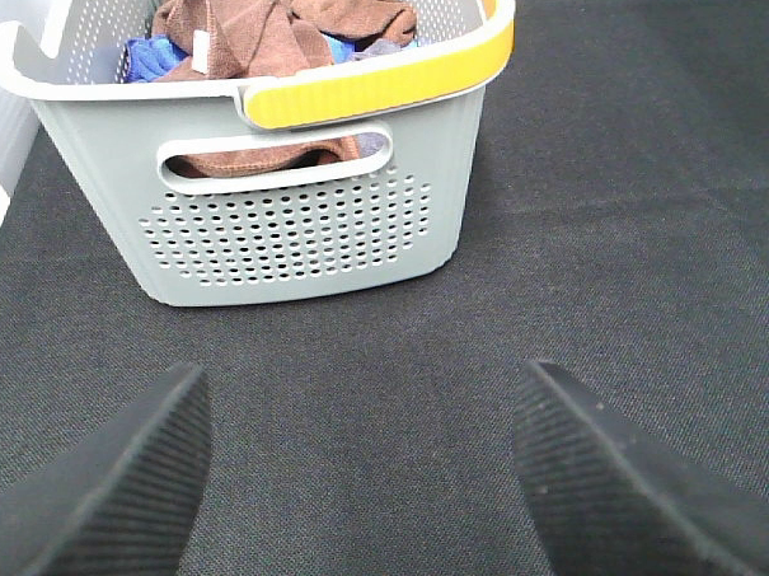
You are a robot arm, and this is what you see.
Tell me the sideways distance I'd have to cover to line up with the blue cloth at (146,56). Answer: It comes to 16.1cm left.
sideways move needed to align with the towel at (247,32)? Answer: Looks like 7.9cm left.
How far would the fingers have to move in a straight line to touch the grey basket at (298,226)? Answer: Around 25.7cm, I'd say.
